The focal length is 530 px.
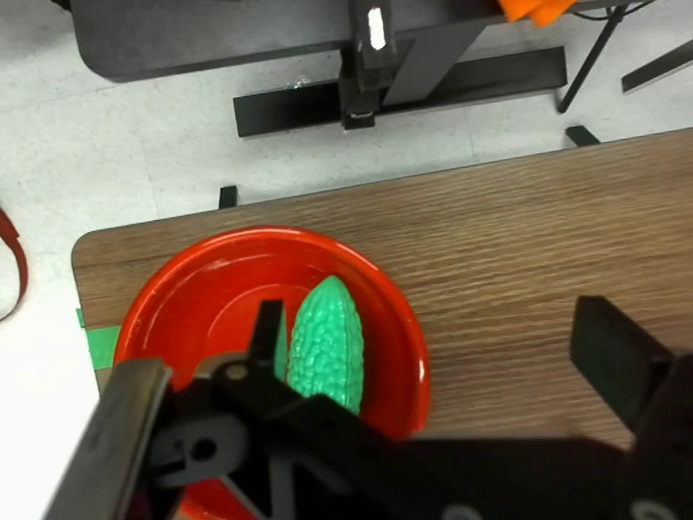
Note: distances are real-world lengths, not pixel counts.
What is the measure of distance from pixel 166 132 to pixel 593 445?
3.291 ft

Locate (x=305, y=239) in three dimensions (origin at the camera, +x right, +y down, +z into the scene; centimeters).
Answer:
(-2.0, -1.0, 25.7)

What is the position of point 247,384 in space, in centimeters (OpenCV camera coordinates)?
(-2.1, 2.6, 11.0)

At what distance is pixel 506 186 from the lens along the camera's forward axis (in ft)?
1.057

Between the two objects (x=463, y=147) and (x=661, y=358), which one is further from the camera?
(x=463, y=147)

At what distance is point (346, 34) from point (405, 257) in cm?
13.3

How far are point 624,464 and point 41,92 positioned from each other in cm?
113.0

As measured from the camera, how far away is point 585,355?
0.155 m

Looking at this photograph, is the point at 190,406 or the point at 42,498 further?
the point at 42,498

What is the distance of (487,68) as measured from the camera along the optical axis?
3.280 feet

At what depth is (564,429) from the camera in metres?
0.337

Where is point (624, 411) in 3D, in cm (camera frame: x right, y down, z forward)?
(7.0, 3.8, 13.4)

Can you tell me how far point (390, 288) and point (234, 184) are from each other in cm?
79.2

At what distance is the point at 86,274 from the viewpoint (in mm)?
313

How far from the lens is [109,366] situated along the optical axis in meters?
0.317

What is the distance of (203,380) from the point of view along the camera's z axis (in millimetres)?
116

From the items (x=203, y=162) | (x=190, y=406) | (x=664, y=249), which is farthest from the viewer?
(x=203, y=162)

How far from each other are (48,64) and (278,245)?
3.073 feet

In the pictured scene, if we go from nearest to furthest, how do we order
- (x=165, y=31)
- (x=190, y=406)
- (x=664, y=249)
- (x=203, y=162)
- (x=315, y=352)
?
1. (x=190, y=406)
2. (x=315, y=352)
3. (x=165, y=31)
4. (x=664, y=249)
5. (x=203, y=162)

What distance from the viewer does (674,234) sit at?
327 mm

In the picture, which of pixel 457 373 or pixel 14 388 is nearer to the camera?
pixel 457 373

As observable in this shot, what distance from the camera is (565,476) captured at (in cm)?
8.7

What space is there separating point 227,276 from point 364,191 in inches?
3.79
